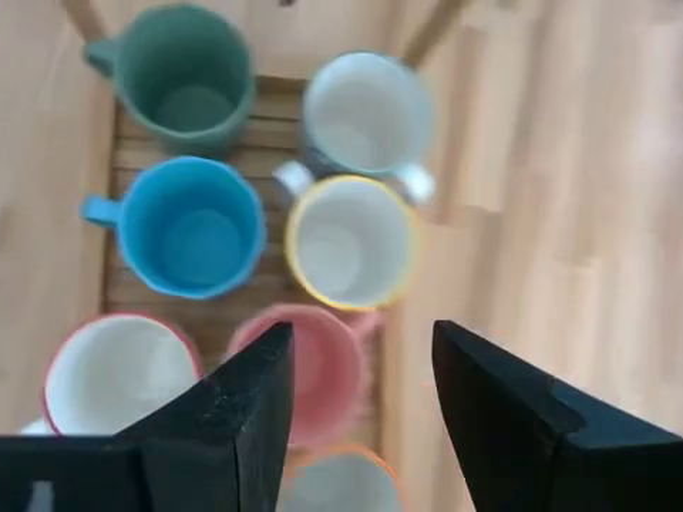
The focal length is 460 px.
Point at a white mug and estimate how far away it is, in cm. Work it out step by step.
Position in the image: (363, 105)
Opposite edges: (302, 125), (431, 129)
Apparent size = √((431 − 302)² + (129 − 125)²) = 129 px
Physical size ≈ 8.6 cm
Distance = focal length × physical size ÷ apparent size = 460 × 8.6 ÷ 129 = 30.7 cm
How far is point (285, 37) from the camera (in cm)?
41.1
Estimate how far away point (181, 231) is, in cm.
37.1
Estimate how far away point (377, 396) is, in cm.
39.0
